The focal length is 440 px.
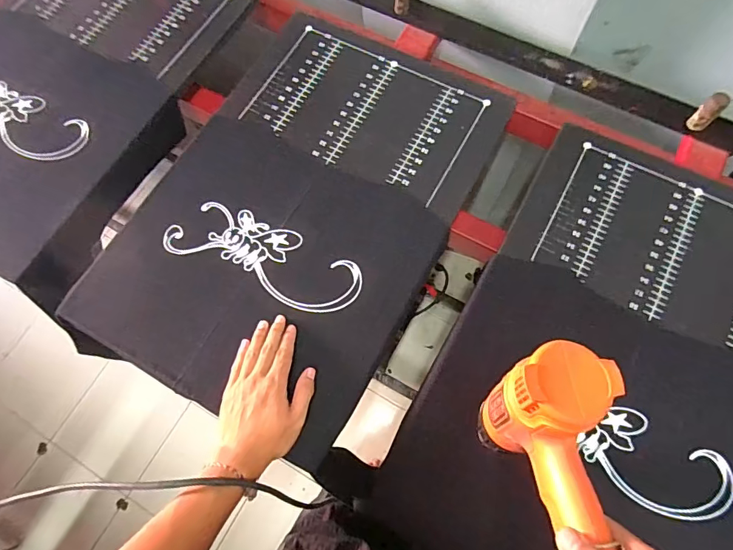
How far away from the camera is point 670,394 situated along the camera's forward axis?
1.754ft

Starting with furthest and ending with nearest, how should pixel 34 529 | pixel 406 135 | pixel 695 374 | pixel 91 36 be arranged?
pixel 34 529 → pixel 91 36 → pixel 406 135 → pixel 695 374

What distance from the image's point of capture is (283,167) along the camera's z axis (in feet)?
2.13

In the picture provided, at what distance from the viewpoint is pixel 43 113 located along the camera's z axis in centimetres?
69.3

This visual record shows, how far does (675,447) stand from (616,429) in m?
0.07

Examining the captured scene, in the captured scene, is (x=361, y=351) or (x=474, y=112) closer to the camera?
(x=361, y=351)

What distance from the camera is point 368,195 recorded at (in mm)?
625

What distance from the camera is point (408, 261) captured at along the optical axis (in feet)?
1.95

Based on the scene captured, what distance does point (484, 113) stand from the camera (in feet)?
2.18

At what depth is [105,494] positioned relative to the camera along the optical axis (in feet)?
4.44

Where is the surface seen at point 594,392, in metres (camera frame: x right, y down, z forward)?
(0.159, 0.082, 0.308)

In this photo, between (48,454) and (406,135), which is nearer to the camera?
(406,135)

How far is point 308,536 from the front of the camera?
519mm

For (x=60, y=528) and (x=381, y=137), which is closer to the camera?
(x=381, y=137)

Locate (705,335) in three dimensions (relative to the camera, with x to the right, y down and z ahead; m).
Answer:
(0.422, 0.075, 0.549)

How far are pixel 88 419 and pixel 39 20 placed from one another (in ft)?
3.79

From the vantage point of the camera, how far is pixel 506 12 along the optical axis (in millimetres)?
687

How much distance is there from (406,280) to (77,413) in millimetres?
1367

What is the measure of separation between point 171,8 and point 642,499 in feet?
3.26

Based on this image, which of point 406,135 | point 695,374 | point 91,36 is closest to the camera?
point 695,374

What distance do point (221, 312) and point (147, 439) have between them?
3.527 ft

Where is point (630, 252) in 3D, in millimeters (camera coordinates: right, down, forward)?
(353, -30, 591)

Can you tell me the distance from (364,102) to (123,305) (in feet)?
1.49
